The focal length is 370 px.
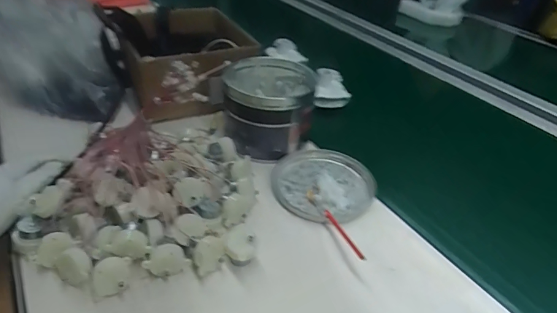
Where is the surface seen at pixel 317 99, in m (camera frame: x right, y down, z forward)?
(0.062, -0.091, 0.597)

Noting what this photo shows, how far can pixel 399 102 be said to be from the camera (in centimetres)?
74.1

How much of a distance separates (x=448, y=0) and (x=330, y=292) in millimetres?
1037

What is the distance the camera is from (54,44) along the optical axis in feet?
1.842

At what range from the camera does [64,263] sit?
34.0 centimetres

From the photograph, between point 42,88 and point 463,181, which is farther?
point 463,181

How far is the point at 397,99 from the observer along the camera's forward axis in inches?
29.07

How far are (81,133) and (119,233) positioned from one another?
28.8 cm

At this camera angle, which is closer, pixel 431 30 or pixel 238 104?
pixel 238 104

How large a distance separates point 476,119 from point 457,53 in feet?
3.439

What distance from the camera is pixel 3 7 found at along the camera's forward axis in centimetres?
56.3

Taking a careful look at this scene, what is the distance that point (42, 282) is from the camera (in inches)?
13.87

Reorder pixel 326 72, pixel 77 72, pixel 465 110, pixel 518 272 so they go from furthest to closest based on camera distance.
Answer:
pixel 518 272 > pixel 465 110 > pixel 326 72 > pixel 77 72

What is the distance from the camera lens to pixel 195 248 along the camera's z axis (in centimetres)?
36.2

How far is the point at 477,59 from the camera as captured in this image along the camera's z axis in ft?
5.389

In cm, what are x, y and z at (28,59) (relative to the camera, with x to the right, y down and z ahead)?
(-37.6, -14.6, 55.9)

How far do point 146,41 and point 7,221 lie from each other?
375 mm

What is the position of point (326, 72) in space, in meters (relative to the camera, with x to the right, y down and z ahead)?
(0.083, -0.147, 0.651)

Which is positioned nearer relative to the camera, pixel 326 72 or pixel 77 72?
pixel 77 72

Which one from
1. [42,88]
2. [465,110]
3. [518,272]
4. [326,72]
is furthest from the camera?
[518,272]

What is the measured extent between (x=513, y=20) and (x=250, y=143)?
1585 millimetres

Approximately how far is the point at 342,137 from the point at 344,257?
39.0cm

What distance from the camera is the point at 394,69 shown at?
69.9 centimetres
